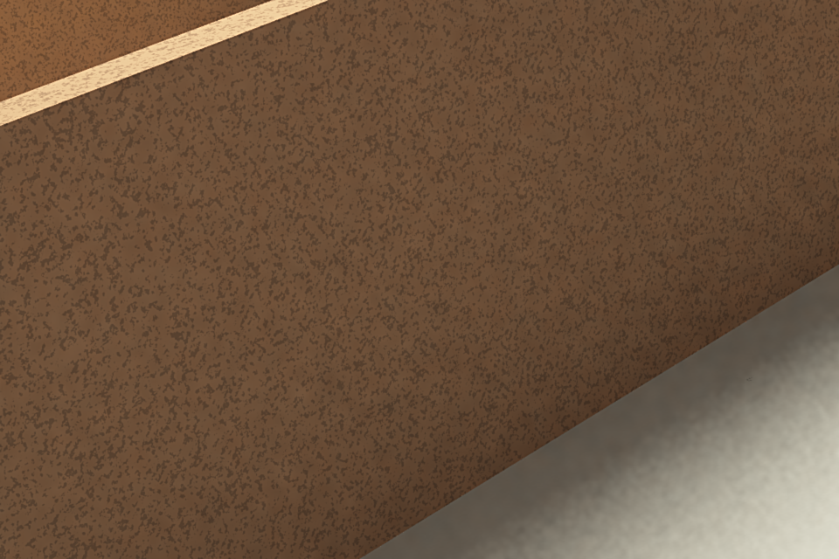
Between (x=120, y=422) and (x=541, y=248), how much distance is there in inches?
4.60

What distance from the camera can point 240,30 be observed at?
38.5cm

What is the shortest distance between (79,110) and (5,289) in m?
0.035

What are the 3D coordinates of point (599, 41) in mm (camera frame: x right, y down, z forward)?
(41, -54, 454)

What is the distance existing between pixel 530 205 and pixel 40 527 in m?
0.137

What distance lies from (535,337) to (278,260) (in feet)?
0.266

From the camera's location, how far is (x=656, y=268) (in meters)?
0.483

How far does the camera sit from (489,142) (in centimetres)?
43.5

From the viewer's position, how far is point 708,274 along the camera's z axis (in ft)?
1.632

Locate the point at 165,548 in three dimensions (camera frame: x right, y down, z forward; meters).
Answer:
(-0.050, 0.053, 0.394)

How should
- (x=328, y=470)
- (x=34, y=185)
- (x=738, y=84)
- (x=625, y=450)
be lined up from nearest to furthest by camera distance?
(x=34, y=185), (x=328, y=470), (x=625, y=450), (x=738, y=84)

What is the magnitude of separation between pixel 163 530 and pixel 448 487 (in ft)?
0.258

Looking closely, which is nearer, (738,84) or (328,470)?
(328,470)

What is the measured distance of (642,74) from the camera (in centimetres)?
46.6

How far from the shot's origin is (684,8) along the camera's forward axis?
0.472 m

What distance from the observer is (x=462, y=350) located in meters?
0.442

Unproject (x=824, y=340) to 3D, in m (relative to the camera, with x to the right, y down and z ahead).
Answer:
(0.100, 0.015, 0.495)

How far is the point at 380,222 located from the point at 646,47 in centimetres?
8.8

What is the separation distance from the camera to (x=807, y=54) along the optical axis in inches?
20.03

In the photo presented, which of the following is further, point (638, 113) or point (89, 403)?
point (638, 113)

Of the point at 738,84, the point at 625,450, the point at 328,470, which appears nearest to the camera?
the point at 328,470

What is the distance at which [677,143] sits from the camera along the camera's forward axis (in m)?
0.480

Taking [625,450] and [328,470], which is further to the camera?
[625,450]
